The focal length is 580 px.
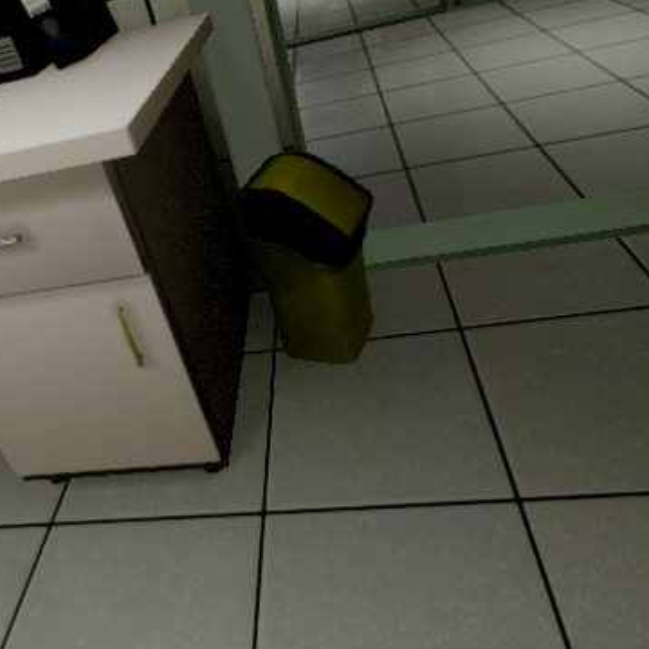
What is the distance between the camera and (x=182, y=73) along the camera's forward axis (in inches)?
40.3

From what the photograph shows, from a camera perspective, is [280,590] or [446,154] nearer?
[280,590]

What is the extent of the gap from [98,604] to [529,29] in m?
3.72

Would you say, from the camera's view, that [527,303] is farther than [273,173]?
Yes

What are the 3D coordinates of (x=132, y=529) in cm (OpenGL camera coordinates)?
(-43, -44, -129)

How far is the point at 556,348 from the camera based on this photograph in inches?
59.9

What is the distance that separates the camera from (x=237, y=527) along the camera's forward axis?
4.15ft

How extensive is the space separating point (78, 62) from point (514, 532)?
4.19ft

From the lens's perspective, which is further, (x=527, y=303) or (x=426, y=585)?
(x=527, y=303)

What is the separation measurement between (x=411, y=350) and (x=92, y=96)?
1025 mm

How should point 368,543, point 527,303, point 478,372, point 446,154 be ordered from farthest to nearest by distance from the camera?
1. point 446,154
2. point 527,303
3. point 478,372
4. point 368,543

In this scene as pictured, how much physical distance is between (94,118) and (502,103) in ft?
7.79

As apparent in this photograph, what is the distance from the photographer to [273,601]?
1145 mm

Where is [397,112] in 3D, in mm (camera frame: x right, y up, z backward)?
(359, 1077, -2873)

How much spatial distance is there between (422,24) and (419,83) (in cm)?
131

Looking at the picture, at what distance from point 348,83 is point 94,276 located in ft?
9.27

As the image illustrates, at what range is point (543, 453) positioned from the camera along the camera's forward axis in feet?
4.30

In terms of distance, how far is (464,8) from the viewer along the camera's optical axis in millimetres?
4198

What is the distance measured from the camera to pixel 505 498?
1246 millimetres

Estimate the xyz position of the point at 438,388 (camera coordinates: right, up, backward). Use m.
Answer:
(0.26, -0.14, -1.48)

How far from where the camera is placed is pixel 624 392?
1.40m

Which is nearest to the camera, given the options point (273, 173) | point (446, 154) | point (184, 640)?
point (184, 640)

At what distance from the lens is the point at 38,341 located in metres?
1.06
